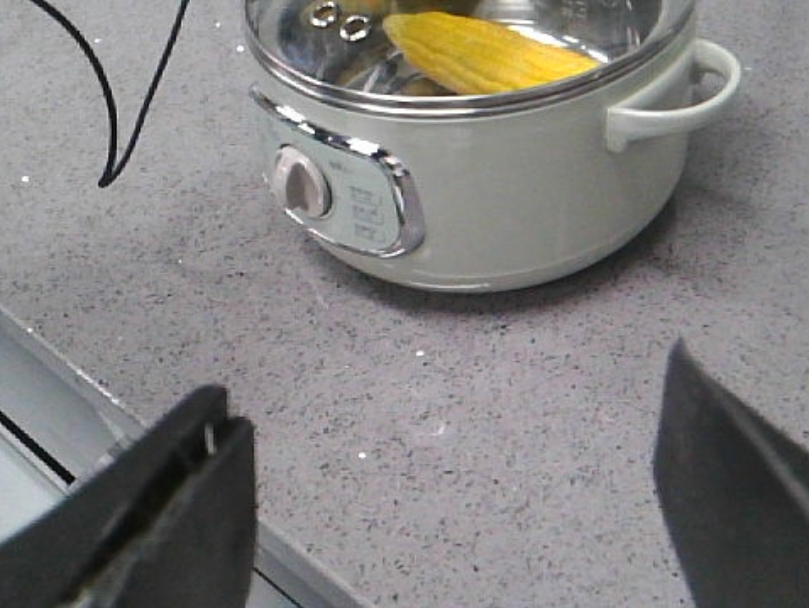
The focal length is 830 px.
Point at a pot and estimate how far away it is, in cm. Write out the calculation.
Pixel: (435, 188)
Opposite edges: (259, 135), (721, 47)
Size in pixels = sqrt((721 - 259)^2 + (135 - 47)^2) = 470 px
Real size: about 23.0 cm
Distance from the camera = focal length * real size / size in pixels = 830 * 23.0 / 470 = 40.6 cm
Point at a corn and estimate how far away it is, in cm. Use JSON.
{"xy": [474, 56], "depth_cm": 47.4}
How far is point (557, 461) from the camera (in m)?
0.381
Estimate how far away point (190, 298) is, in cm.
48.1
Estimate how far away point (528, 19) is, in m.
0.506
